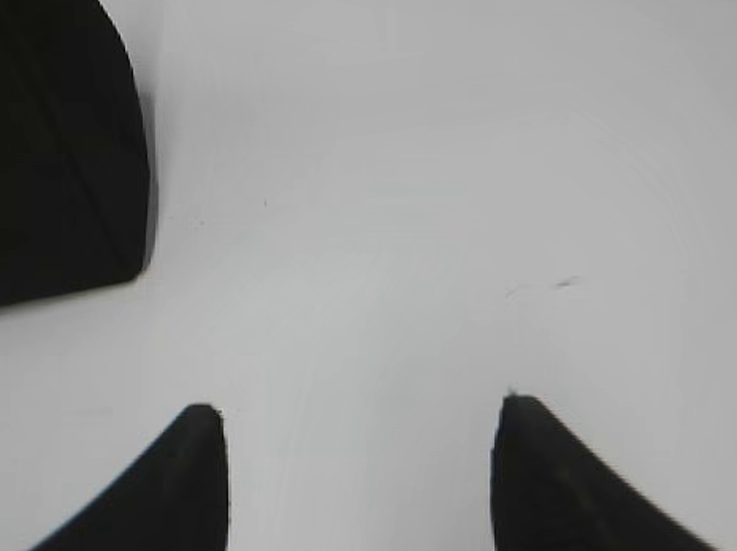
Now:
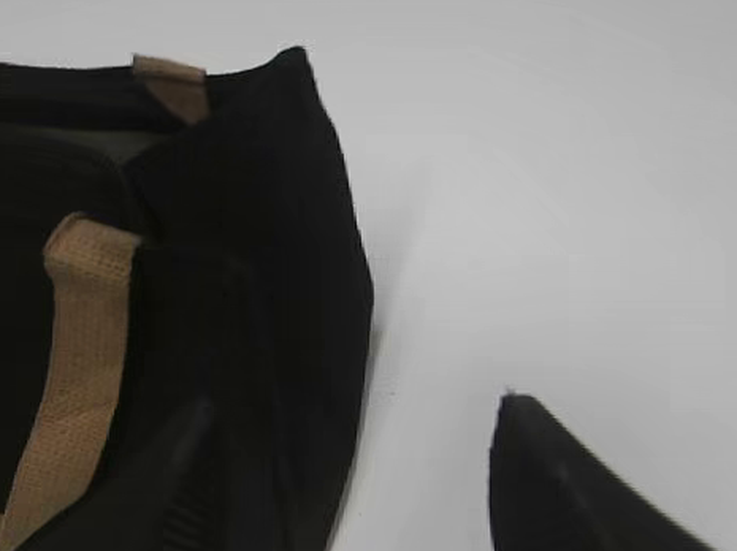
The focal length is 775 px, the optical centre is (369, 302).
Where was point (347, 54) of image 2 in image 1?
out of view
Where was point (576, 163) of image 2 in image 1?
out of view
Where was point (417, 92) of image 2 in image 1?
out of view
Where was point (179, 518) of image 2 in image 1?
on the gripper
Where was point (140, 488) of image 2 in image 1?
on the gripper
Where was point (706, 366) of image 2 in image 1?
[449, 44]
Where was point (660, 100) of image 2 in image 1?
out of view
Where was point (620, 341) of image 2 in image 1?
[382, 45]
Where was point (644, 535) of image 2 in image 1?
on the gripper
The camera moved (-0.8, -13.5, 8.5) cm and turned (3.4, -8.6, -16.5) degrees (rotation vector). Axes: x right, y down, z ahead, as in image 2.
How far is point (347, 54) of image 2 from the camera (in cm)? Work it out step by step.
Same point in image 1: out of view, so can't triangulate
Estimated depth ≈ 56.7 cm
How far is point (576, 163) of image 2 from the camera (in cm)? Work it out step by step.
Same point in image 1: out of view, so can't triangulate
Estimated depth ≈ 48.9 cm
